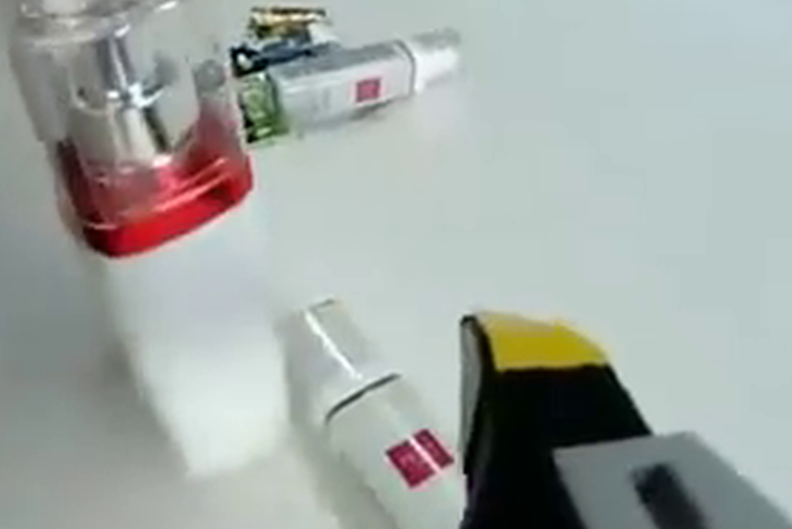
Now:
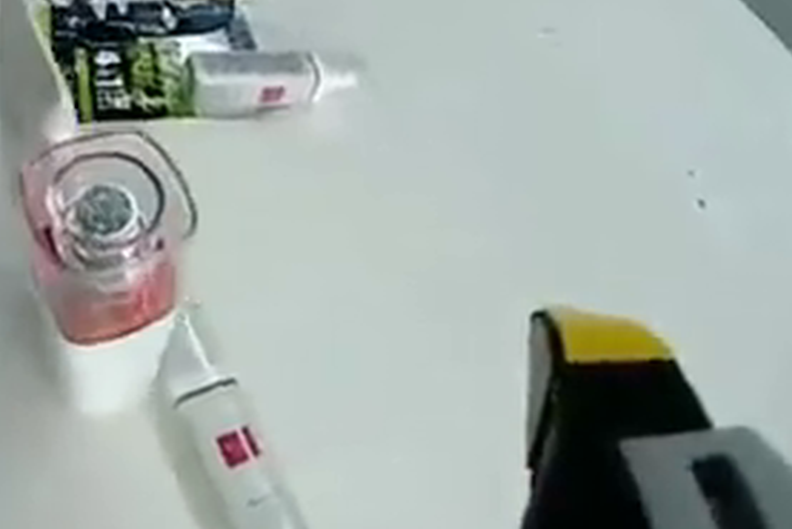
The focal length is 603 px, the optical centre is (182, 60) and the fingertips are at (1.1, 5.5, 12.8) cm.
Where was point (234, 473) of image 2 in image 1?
[417, 494]
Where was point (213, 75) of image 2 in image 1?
[296, 81]
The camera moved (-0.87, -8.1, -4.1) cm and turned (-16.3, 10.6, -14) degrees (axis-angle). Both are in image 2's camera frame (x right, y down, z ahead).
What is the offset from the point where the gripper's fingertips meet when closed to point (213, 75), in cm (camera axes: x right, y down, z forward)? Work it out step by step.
Same point in image 1: (296, 81)
Lens distortion: small
With the camera's turn undone = (296, 81) rotated by (16.3, -10.6, 14) degrees = (198, -77)
Disparity in y = -77 - 75 = -152 px
Pixels from centre = -77 - 60 = -137 px
Depth = (focal length * move down - pixels from centre * move ahead) / disparity = (603 * (-8.1) - (-137) * (-4.1)) / (-152) = (-4884.3 - 561.7) / (-152) = -5446 / (-152) = 35.8 cm
Right of the camera = (x - centre x) * depth / focal length = (213 - 182) * 35.8 / 603 = 1.8 cm
Down from the camera = (y - centre y) * depth / focal length = (75 - 60) * 35.8 / 603 = 0.9 cm
From the fingertips = (right, down, depth) - fingertips = (1.8, 0.9, 35.8) - (1.1, 5.5, 12.8) = (0.7, -4.6, 23.0) cm
Between the fingers? no
